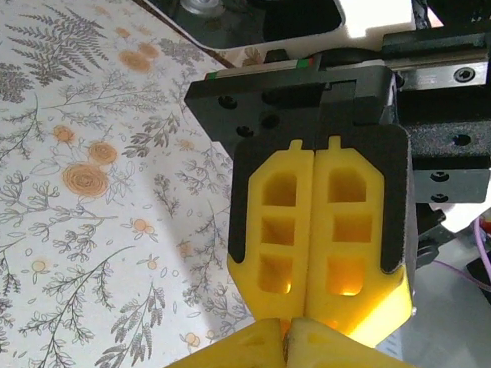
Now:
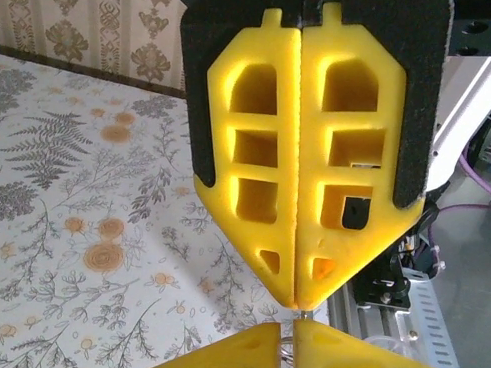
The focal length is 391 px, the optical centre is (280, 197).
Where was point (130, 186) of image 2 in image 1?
[135, 119]
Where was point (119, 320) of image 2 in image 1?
[83, 253]
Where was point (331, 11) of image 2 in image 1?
moved
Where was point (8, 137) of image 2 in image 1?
[18, 16]
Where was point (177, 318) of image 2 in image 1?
[146, 273]
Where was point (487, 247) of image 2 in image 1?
[454, 308]
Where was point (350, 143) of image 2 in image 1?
moved
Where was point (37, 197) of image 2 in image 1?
[31, 90]
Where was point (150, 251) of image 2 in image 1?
[137, 192]
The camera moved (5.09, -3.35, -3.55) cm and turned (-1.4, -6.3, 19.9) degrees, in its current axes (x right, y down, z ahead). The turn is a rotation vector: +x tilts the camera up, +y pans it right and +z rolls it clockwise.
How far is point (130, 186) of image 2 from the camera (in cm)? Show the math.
Match in image 1: (135, 119)
Lens distortion: small
Corrected for the turn = (135, 119) rotated by (1.4, 6.3, -19.9) degrees = (162, 157)
Shift in x = 162 - 130 = 32 px
Pixels from centre = 162 - 280 = -118 px
Depth = (focal length * move right - pixels from centre * move ahead) / shift = (391 * 5.09 - (-118) * (-3.55)) / 32 = (1990.19 - 418.9) / 32 = 1571.29 / 32 = 49.1 cm
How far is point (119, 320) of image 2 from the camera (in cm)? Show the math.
Match in image 1: (83, 253)
Lens distortion: small
Corrected for the turn = (83, 253) rotated by (1.4, 6.3, -19.9) degrees = (161, 295)
Shift in x = 161 - 119 = 42 px
Pixels from centre = 161 - 280 = -119 px
Depth = (focal length * move right - pixels from centre * move ahead) / shift = (391 * 5.09 - (-119) * (-3.55)) / 42 = (1990.19 - 422.45) / 42 = 1567.74 / 42 = 37.3 cm
